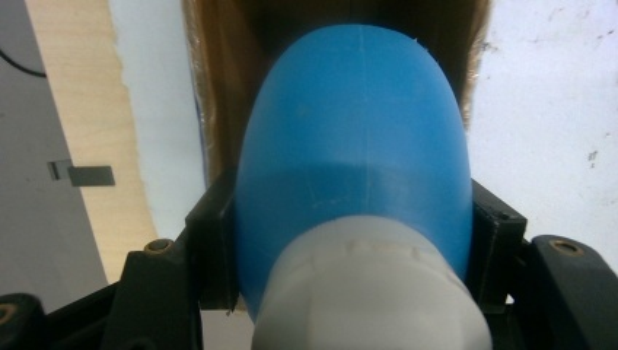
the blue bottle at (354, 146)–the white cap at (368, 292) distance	3.2 cm.
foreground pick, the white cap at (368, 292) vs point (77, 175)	The white cap at (368, 292).
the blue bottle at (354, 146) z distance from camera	7.1 cm.
